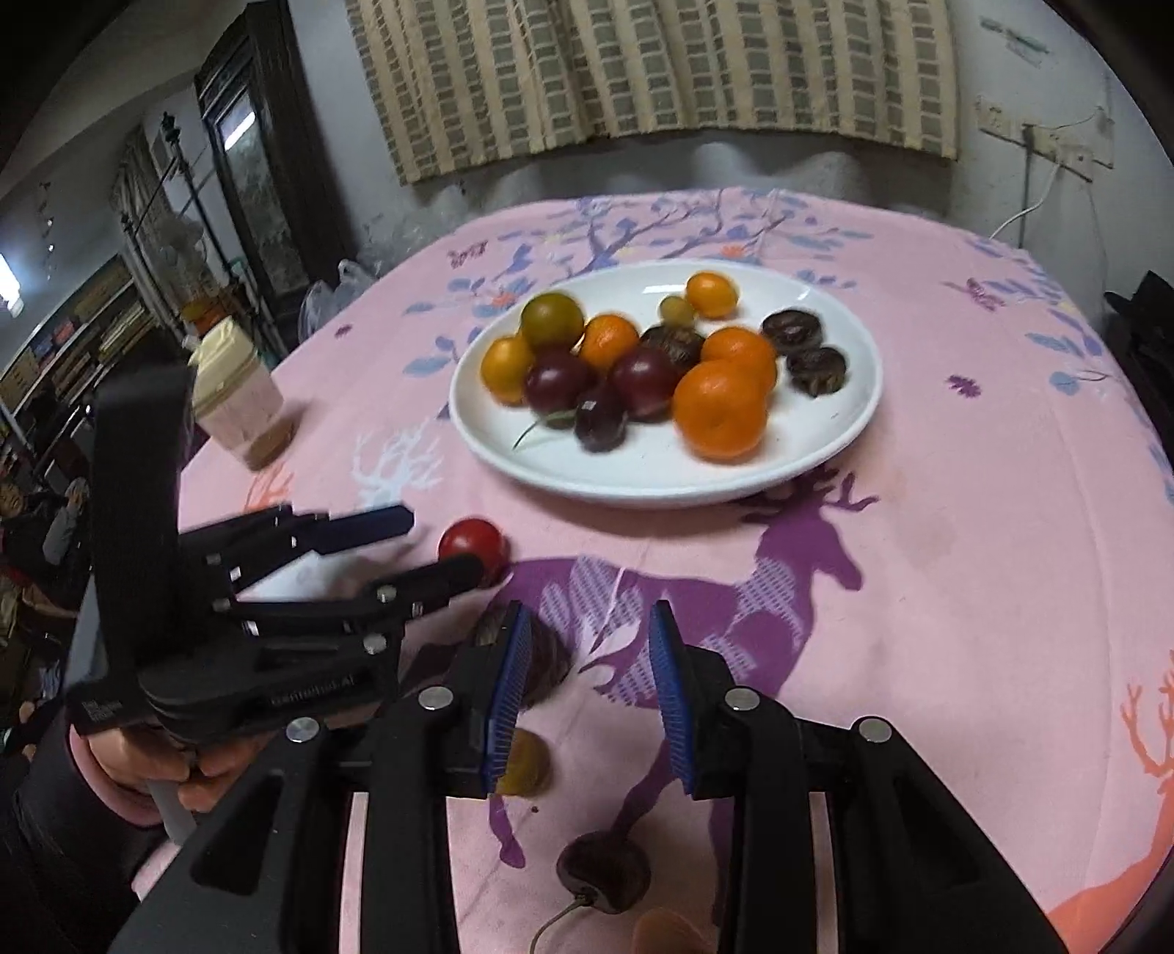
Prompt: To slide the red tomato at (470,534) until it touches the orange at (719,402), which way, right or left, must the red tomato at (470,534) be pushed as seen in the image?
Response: right

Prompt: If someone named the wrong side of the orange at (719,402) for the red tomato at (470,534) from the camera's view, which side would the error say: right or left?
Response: right

